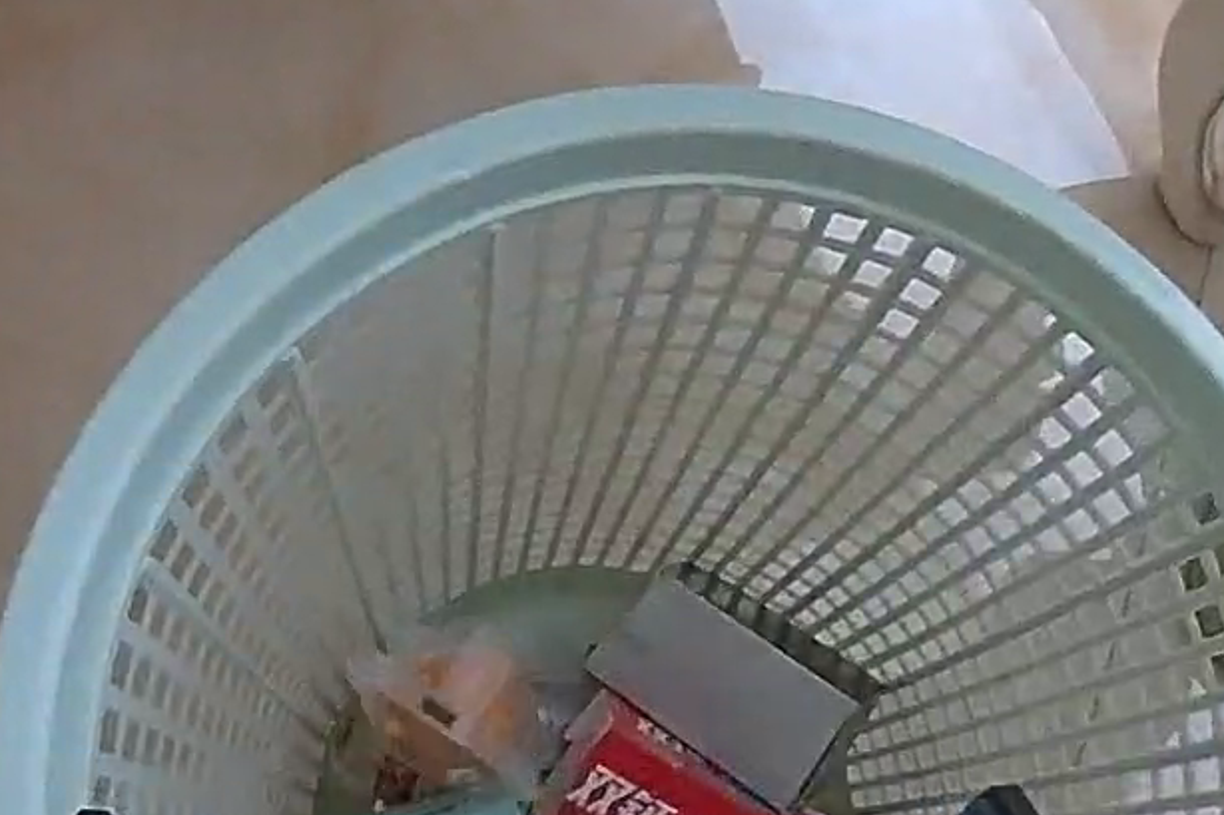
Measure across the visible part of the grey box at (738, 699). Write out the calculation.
True size ≈ 7.5 cm
Edges: (622, 617), (826, 761)
Size in pixels = sqrt((826 - 622)^2 + (761 - 617)^2) = 250 px
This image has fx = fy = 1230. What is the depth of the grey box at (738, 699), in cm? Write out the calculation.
Distance = focal length * true size / size in pixels = 1230 * 7.5 / 250 = 36.9 cm
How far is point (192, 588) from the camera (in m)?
0.212
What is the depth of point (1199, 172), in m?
0.469
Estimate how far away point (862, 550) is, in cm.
32.5
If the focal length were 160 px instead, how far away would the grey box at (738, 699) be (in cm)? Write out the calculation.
Distance = focal length * true size / size in pixels = 160 * 7.5 / 250 = 4.8 cm
